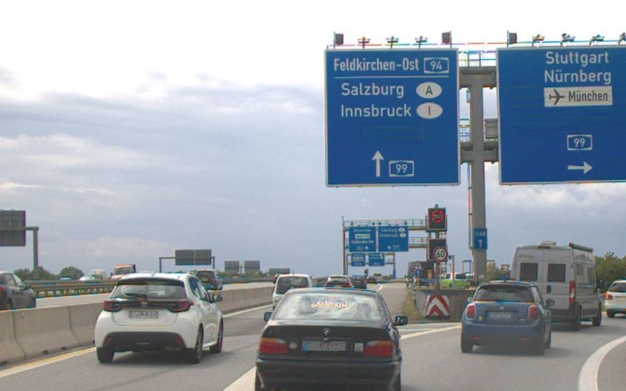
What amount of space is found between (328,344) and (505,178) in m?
37.3

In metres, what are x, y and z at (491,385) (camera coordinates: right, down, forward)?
(2.53, 2.57, 15.90)

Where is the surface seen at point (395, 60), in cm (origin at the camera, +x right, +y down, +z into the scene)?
(354, -554, 4908)

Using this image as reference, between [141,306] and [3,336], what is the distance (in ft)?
9.33

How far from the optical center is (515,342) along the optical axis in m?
22.4

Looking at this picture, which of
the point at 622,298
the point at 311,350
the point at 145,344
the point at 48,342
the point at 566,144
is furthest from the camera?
the point at 566,144

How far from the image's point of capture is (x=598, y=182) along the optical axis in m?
48.4

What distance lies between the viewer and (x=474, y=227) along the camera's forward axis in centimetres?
5081

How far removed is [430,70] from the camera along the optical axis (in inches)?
1929

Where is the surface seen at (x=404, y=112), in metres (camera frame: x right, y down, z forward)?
(3.92, -3.40, 48.86)

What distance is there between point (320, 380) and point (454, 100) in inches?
1486

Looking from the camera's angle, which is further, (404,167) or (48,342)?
(404,167)

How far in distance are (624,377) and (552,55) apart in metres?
32.9

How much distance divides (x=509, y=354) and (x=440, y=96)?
27.3 meters

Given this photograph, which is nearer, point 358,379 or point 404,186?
point 358,379

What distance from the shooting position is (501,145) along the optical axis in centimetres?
4863

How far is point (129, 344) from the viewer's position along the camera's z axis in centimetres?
1818

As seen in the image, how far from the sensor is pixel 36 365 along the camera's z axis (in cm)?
1912

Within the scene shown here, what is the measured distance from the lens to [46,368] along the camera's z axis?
60.9 ft

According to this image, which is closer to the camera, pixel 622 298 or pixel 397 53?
pixel 622 298

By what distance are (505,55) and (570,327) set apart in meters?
18.3

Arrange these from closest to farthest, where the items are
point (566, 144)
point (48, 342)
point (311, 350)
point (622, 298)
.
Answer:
point (311, 350) → point (48, 342) → point (622, 298) → point (566, 144)

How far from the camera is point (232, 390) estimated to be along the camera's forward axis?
1495 cm
